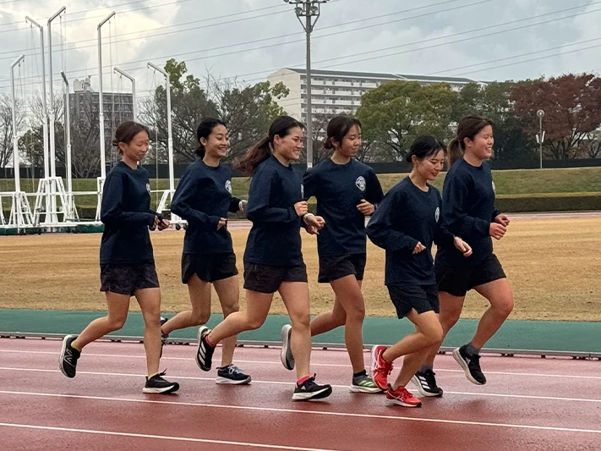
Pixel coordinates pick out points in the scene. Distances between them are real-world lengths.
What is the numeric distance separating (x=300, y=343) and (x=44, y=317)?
24.4ft

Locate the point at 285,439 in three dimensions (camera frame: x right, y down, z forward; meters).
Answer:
(-0.09, 1.30, 6.22)

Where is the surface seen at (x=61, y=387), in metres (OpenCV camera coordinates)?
(-1.98, 1.34, 8.49)

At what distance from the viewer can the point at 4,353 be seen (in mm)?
10780

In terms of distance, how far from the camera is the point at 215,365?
9586 millimetres

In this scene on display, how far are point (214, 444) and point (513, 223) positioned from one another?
113 feet

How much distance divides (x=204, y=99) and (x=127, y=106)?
22286 mm

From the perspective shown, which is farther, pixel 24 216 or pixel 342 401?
pixel 24 216

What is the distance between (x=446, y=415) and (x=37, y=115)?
2463 inches

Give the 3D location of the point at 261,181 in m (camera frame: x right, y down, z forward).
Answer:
(-0.29, -0.32, 7.53)

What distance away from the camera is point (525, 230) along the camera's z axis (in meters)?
33.2

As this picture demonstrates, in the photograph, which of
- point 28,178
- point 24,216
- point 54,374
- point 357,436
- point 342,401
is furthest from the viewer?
point 28,178

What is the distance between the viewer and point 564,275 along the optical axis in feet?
59.1

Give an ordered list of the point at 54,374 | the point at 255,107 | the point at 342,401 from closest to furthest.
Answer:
the point at 342,401
the point at 54,374
the point at 255,107

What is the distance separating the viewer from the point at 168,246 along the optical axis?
30.2m

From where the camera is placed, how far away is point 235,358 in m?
9.98

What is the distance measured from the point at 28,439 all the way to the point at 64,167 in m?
66.7

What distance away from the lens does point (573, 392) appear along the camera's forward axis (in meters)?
7.68

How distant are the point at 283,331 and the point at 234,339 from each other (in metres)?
0.76

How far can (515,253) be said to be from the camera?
76.7 feet

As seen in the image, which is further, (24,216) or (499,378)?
(24,216)

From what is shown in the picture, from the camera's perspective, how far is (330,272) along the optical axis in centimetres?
770
